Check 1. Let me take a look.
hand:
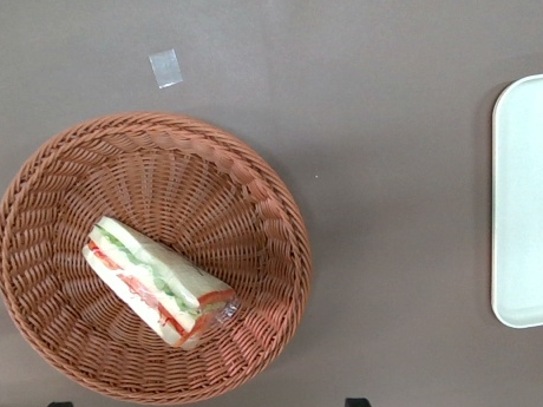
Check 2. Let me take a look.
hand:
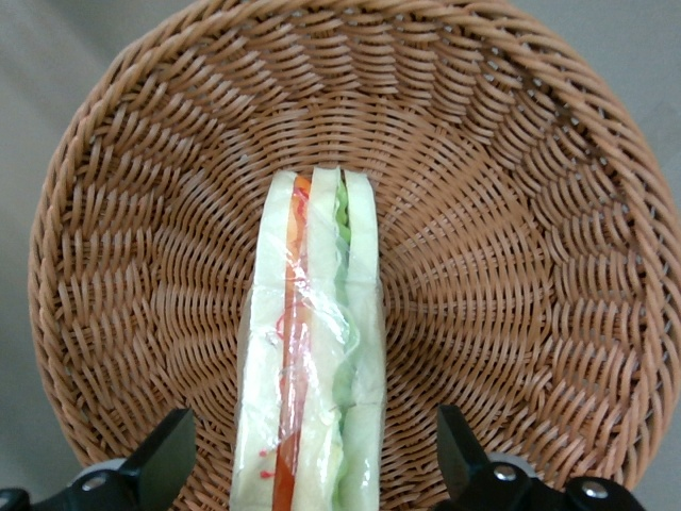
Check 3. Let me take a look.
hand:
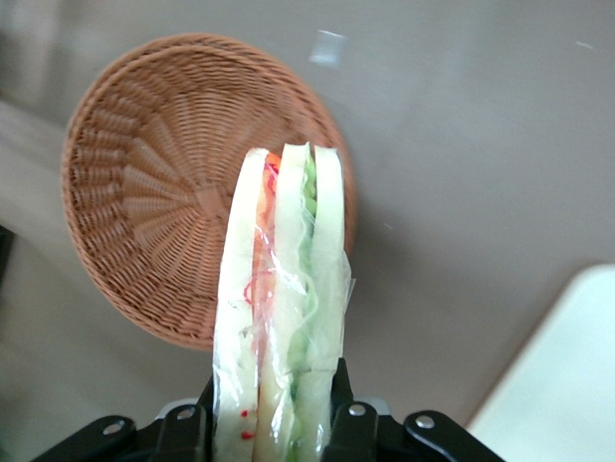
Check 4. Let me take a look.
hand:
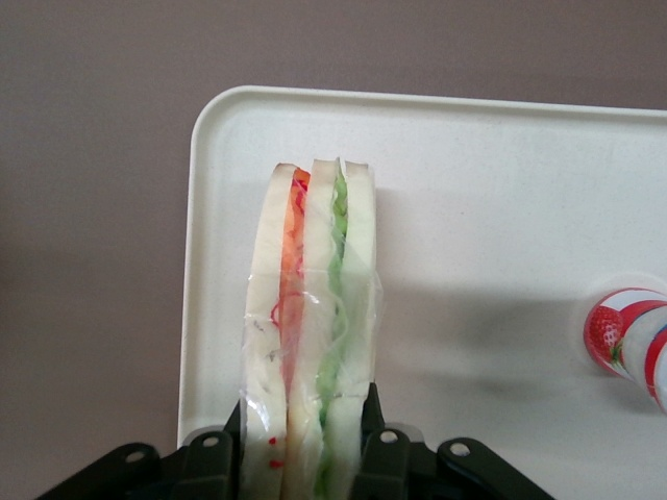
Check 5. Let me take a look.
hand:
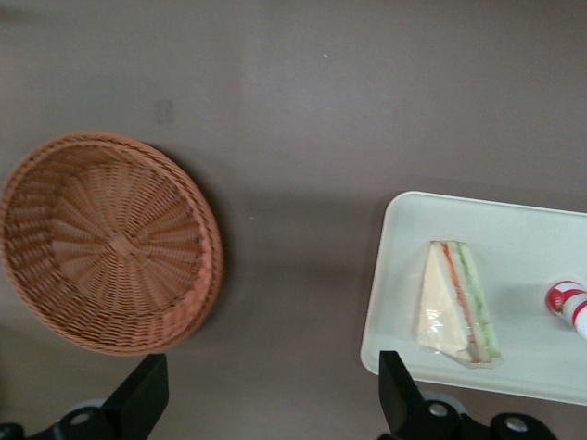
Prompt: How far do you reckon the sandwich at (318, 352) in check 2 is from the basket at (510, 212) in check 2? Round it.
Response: 12 cm

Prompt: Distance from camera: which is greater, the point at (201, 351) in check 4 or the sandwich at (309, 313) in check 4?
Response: The point at (201, 351) in check 4

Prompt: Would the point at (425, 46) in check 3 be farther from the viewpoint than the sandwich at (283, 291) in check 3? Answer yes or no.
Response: Yes

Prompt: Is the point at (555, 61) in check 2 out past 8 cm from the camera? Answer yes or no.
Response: Yes

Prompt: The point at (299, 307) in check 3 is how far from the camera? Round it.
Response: 14 cm

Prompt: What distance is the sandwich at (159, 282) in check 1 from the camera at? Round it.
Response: 38 cm

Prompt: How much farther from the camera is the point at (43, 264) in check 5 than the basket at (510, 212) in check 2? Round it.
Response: 29 cm

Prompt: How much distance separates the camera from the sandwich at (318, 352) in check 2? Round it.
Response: 15 cm

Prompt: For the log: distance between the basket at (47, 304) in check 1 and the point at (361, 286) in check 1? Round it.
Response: 33 cm

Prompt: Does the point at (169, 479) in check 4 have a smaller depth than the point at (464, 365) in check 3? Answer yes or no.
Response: Yes

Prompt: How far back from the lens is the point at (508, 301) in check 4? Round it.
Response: 22 cm

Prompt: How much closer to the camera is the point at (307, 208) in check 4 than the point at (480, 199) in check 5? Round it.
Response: 27 cm

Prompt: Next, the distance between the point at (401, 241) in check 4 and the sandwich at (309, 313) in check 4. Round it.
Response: 10 cm

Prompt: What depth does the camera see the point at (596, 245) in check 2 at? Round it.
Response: 18 cm

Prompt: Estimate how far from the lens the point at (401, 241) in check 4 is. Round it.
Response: 23 cm

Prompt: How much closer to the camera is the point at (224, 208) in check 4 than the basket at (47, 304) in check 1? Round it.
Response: 21 cm

